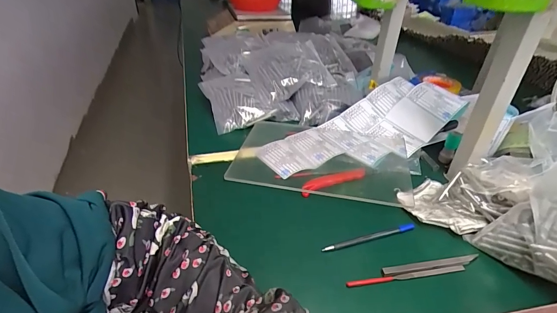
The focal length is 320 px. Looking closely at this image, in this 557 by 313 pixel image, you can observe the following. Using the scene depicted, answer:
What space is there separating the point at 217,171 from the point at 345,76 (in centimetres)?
47.4

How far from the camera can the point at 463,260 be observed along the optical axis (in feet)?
1.381

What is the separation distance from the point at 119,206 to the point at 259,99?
49.0 cm

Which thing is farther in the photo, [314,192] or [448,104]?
[448,104]

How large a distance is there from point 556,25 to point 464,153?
6.299 feet

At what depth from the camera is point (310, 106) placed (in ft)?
2.352

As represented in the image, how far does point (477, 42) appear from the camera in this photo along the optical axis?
1.140 meters

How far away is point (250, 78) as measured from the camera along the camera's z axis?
0.781m

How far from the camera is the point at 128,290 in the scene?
0.883 ft

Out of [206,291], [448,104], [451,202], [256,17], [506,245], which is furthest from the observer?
[256,17]

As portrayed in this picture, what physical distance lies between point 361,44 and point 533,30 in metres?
0.864

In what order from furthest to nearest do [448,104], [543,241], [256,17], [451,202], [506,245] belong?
[256,17] > [448,104] > [451,202] > [506,245] > [543,241]

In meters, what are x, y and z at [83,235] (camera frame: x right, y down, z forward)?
(-0.146, 0.059, 0.241)

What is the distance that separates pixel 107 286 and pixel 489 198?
505mm

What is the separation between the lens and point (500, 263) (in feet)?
1.395

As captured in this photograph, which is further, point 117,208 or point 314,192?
point 314,192

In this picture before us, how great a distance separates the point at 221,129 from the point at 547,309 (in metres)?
0.574

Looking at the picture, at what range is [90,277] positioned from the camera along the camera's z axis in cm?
23.5

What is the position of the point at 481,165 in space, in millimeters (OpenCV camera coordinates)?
(317, 14, 504)

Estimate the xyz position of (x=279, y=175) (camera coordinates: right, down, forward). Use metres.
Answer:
(0.001, 0.033, 0.545)

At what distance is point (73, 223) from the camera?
0.795 ft

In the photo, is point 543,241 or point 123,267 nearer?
point 123,267

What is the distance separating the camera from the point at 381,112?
2.269 feet
